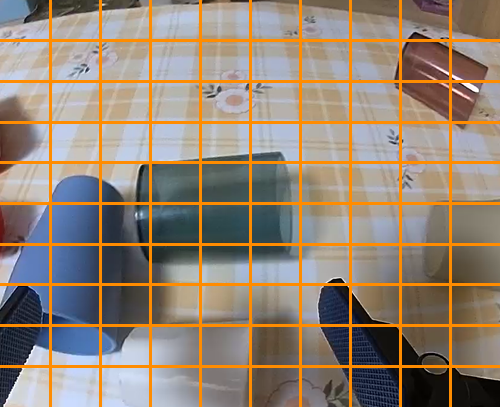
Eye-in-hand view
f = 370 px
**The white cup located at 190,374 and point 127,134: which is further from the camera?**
The more distant is point 127,134.

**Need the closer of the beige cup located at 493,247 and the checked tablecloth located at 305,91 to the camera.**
The beige cup.

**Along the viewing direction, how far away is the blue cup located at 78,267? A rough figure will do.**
Looks like 18 cm.

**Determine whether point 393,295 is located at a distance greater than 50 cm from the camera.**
no

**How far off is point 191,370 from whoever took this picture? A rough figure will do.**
Its depth is about 16 cm.

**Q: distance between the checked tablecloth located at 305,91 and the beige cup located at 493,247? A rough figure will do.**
Roughly 23 cm in a straight line.

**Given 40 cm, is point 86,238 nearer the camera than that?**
yes

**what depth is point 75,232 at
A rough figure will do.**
Close to 20 cm.

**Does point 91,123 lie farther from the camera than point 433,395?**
yes

